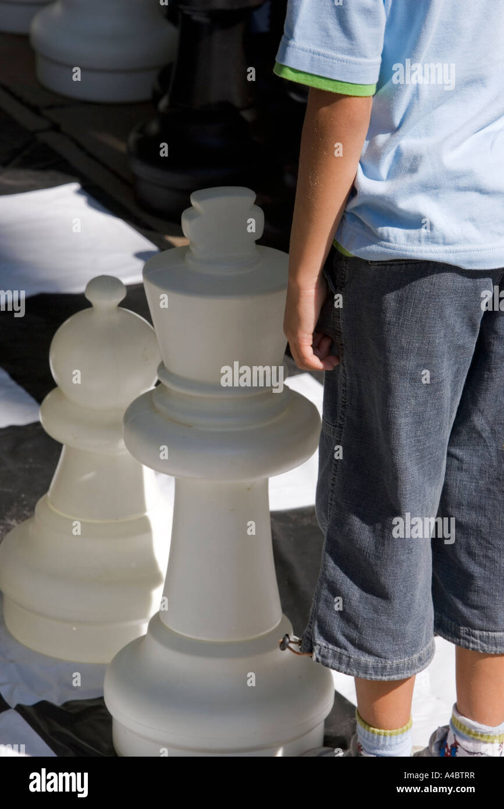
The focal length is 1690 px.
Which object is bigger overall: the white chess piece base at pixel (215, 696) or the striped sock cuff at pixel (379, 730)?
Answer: white chess piece base
